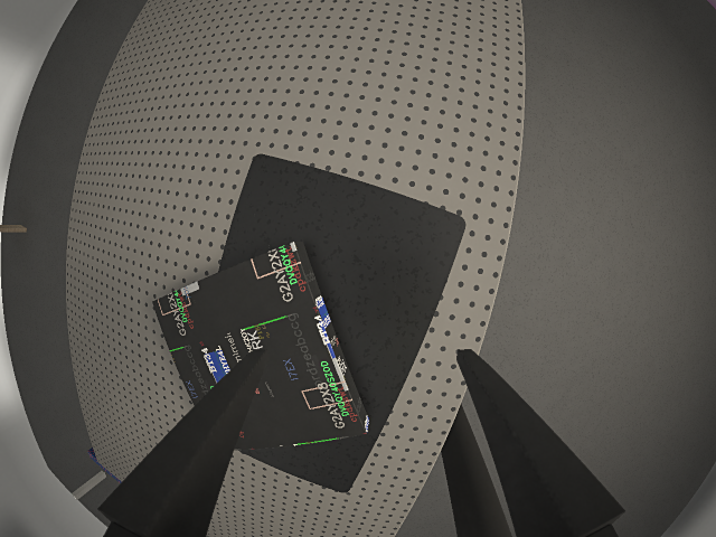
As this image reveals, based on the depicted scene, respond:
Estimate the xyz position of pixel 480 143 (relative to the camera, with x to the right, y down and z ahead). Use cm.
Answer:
(10.7, -10.9, 22.2)

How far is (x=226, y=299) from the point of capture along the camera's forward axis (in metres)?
0.230

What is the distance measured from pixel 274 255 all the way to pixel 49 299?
273.4 cm

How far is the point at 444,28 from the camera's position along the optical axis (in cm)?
21.4

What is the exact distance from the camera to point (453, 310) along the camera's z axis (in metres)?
0.236

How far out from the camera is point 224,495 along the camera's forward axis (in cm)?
28.8

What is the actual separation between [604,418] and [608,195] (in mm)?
1151

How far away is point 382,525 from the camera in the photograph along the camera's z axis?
10.39 inches

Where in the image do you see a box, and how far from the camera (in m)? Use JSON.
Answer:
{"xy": [275, 321], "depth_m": 0.226}

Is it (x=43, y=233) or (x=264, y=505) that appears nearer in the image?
(x=264, y=505)

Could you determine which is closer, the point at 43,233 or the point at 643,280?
the point at 643,280

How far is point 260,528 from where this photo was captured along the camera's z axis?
28.8 centimetres

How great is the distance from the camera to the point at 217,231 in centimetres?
25.5

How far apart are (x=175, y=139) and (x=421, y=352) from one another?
0.338 m

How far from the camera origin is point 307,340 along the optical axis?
224 mm

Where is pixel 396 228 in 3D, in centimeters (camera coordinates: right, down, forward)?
(3.2, -3.3, 23.5)

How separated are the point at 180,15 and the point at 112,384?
1.804 feet

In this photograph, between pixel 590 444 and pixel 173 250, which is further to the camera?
pixel 590 444
